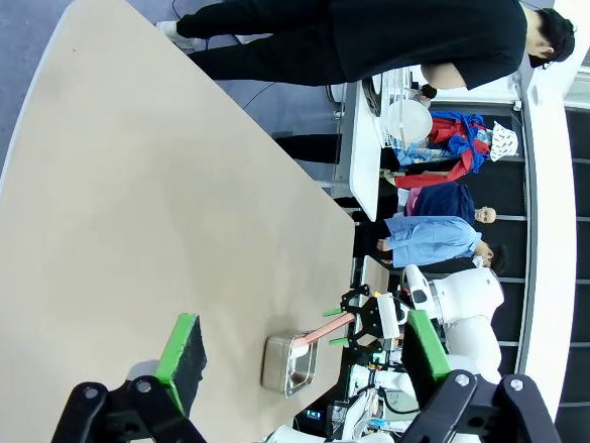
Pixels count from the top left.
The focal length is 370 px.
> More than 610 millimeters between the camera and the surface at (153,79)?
nope
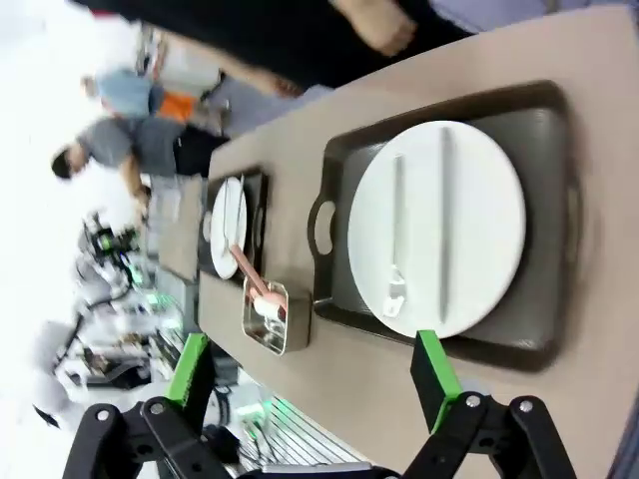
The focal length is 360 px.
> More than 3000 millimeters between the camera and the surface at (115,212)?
yep
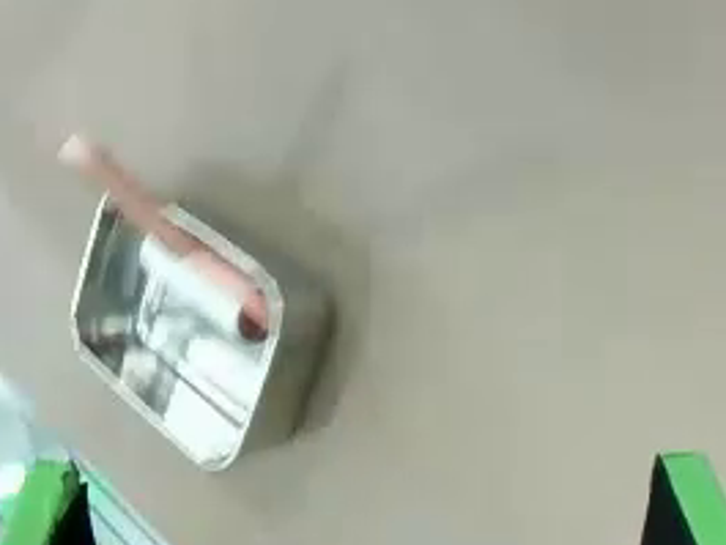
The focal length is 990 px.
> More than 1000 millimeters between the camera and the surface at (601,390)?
nope
